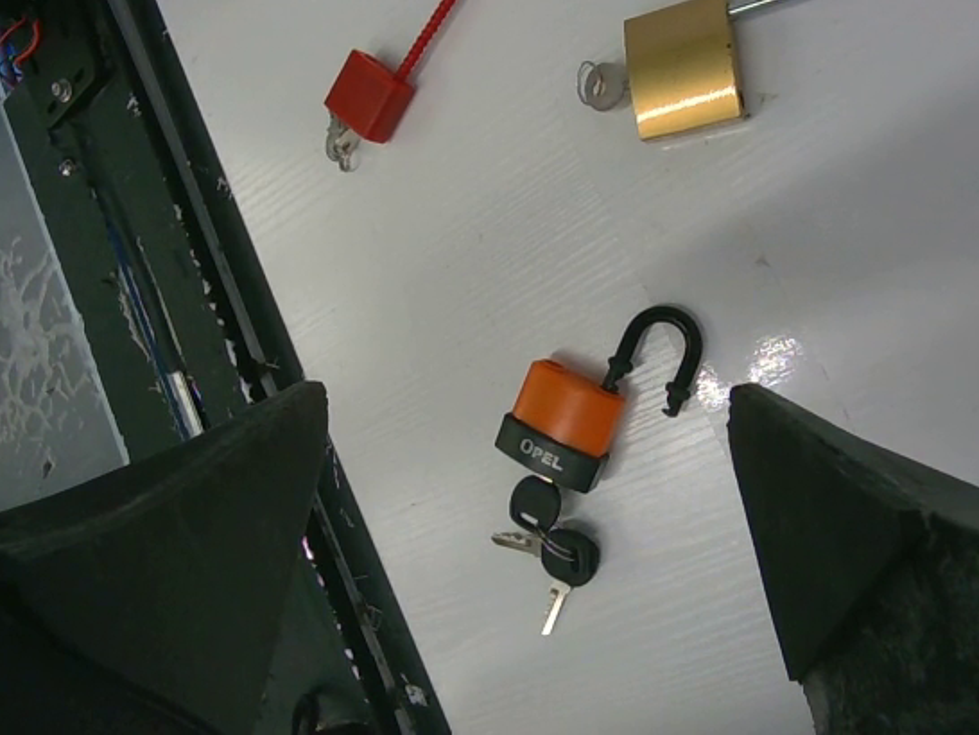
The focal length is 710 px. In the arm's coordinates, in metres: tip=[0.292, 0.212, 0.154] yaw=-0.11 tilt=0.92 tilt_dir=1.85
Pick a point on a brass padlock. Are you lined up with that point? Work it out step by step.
Brass padlock: pixel (685, 81)
Spot straight below the gripper: (694, 344)
Gap right in the picture ≈ 0.000 m
Gap up in the picture ≈ 0.100 m
Picture right, in the arm's axes = (cos(yaw), sin(yaw)) = (cos(-0.11), sin(-0.11)) = (0.994, -0.110)
Picture up, in the arm's axes = (-sin(yaw), cos(yaw)) = (0.110, 0.994)
Move = gap right × picture right + gap up × picture up = 0.000 × (0.994, -0.110) + 0.100 × (0.110, 0.994) = (0.011, 0.099) m
Goal = tip + move = (0.292, 0.212) + (0.011, 0.099) = (0.303, 0.311) m
Distance to move = √(0.011² + 0.099²) = 0.100 m
Lined up (within 0.02 m)? 0.100 ≥ 0.02, so no
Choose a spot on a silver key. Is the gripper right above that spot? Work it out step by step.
Silver key: pixel (562, 590)
Spot straight below the gripper: (694, 344)
Gap right in the picture ≈ -0.060 m
Gap up in the picture ≈ -0.113 m
Picture right, in the arm's axes = (cos(yaw), sin(yaw)) = (cos(-0.11), sin(-0.11)) = (0.994, -0.110)
Picture up, in the arm's axes = (-sin(yaw), cos(yaw)) = (0.110, 0.994)
Move = gap right × picture right + gap up × picture up = -0.060 × (0.994, -0.110) + (-0.113) × (0.110, 0.994) = (-0.072, -0.106) m
Goal = tip + move = (0.292, 0.212) + (-0.072, -0.106) = (0.220, 0.106) m
Distance to move = √((-0.072)² + (-0.106)²) = 0.128 m
Lined up (within 0.02 m)? 0.128 ≥ 0.02, so no
